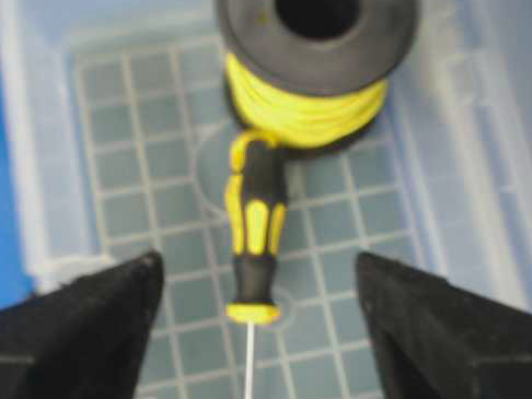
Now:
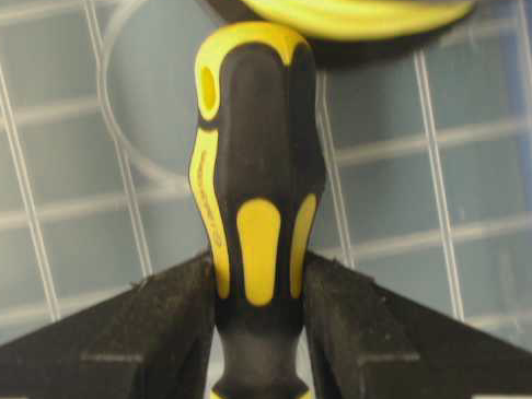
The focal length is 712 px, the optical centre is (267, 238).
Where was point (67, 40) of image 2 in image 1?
[177, 150]
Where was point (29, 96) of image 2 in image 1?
[157, 176]
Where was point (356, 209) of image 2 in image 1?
[317, 228]
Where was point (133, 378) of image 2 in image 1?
on the gripper
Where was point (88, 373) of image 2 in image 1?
on the gripper
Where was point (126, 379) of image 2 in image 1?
on the gripper
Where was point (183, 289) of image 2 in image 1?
on the gripper
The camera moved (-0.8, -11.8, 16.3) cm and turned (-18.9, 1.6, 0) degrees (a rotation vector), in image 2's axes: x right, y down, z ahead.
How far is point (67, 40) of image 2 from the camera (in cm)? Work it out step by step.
Same point in image 1: (177, 150)
Lens distortion: small
Corrected for the turn = (177, 150) rotated by (18.9, -1.6, 0) degrees = (146, -109)
Shift in y = -109 − 40 = -149 px
Pixels from centre = -109 − 238 = -347 px
Depth = (focal length × move down − pixels from centre × move ahead) ÷ shift = (712 × (-11.8) − (-347) × 16.3) ÷ (-149) = (-8401.6 − (-5656.1)) ÷ (-149) = -2745.5 ÷ (-149) = 18.4 cm
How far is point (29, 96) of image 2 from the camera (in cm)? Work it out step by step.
Same point in image 1: (157, 176)
Lens distortion: small
Corrected for the turn = (157, 176) rotated by (18.9, -1.6, 0) degrees = (126, -78)
Shift in y = -78 − 96 = -174 px
Pixels from centre = -78 − 238 = -316 px
Depth = (focal length × move down − pixels from centre × move ahead) ÷ shift = (712 × (-11.8) − (-316) × 16.3) ÷ (-174) = (-8401.6 − (-5150.8)) ÷ (-174) = -3250.8 ÷ (-174) = 18.7 cm
